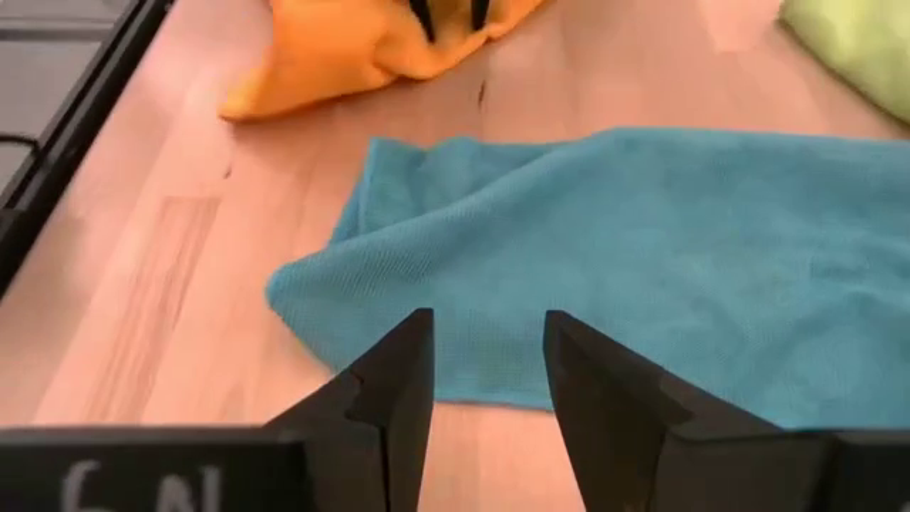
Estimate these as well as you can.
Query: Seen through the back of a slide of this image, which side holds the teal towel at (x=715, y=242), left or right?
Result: Left
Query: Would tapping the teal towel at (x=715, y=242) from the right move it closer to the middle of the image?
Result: Yes
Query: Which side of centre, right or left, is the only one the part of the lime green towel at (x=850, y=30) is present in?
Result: Right
